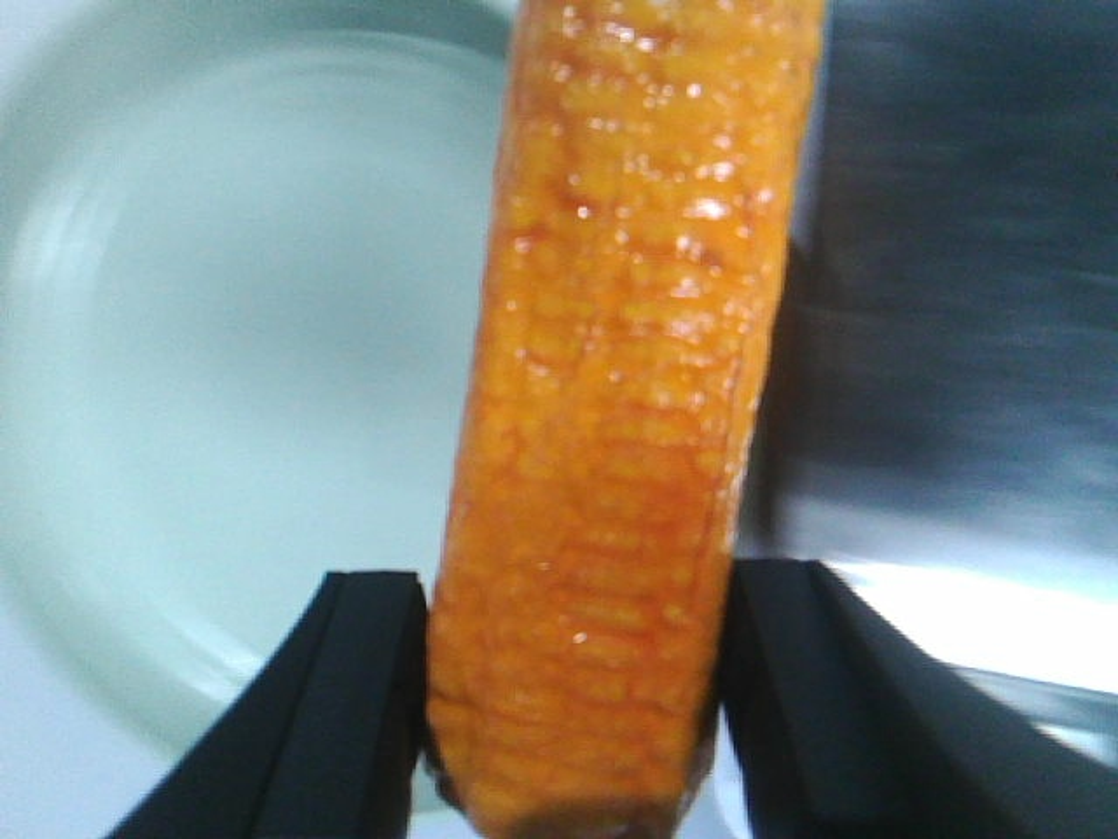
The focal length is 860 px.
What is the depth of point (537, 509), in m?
0.097
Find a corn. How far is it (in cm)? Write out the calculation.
Position in the image: (629, 402)
Endpoints: (470, 392), (752, 433)
Span in the image = √((752 - 470)² + (433 - 392)²) = 285 px
Physical span ≈ 3.3 cm
Distance from the camera = focal length × physical span / span in the image = 860 × 3.3 / 285 = 10.0 cm
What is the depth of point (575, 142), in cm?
9.5
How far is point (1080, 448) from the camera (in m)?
0.154
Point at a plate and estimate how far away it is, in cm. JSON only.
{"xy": [212, 350], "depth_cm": 21.9}
